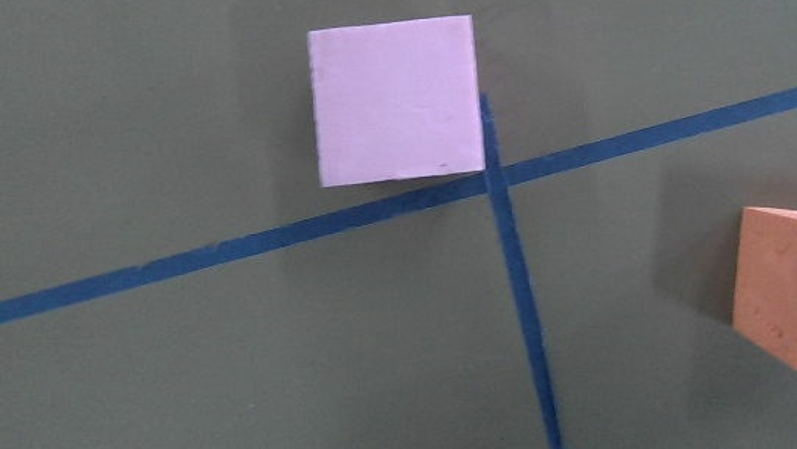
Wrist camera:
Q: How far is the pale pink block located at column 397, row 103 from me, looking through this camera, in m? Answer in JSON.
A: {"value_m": 0.262}
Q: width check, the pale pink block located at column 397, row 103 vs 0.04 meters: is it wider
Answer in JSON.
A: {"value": true}
